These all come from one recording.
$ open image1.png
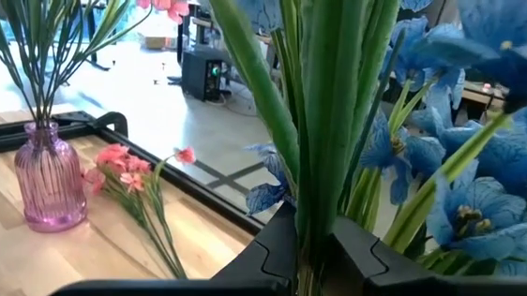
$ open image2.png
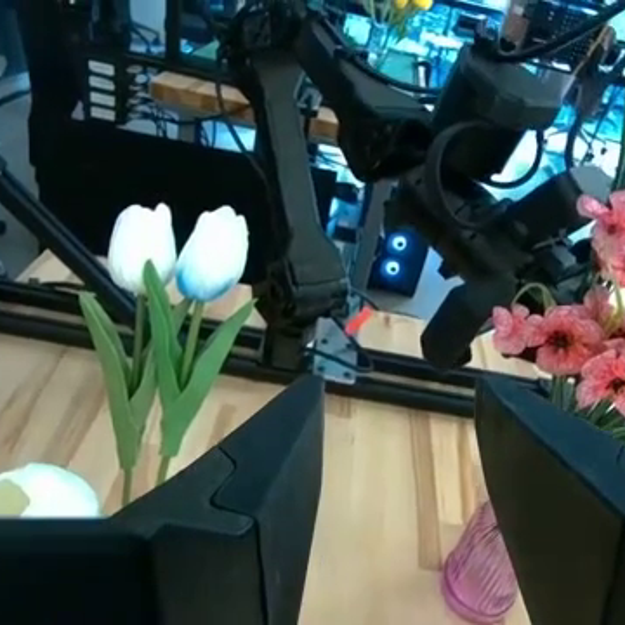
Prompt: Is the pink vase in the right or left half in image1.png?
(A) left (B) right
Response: (A) left

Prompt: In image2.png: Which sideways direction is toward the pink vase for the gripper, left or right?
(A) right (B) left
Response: (A) right

